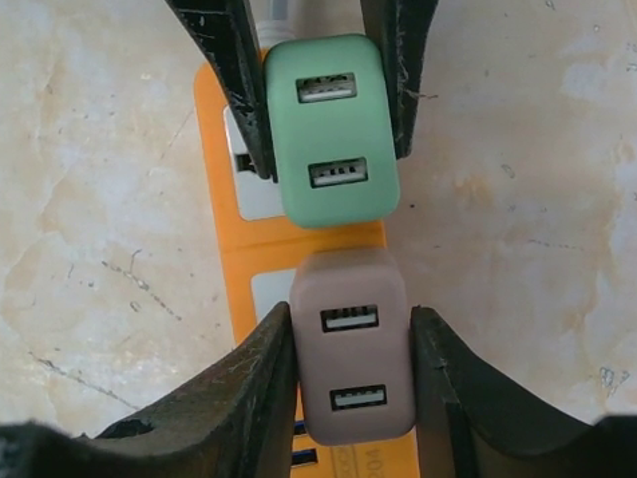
Q1. Please tell me the depth of the point at (x=521, y=181) as seen from the camera. Answer in centimeters.
A1. Estimated at 20.0cm.

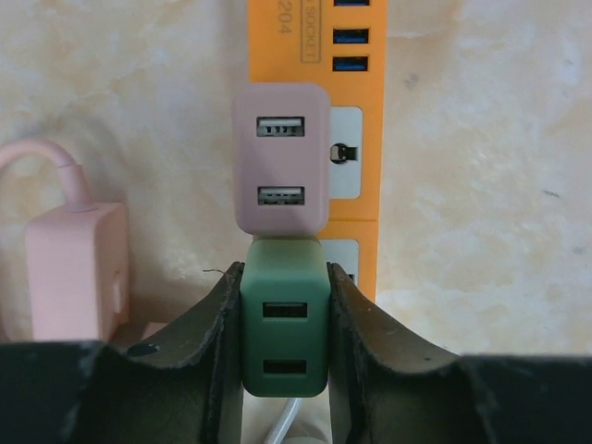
Q2. Please tell me the depth of the point at (x=83, y=313) as seen from the camera. Answer in centimeters.
A2. Estimated at 15.3cm.

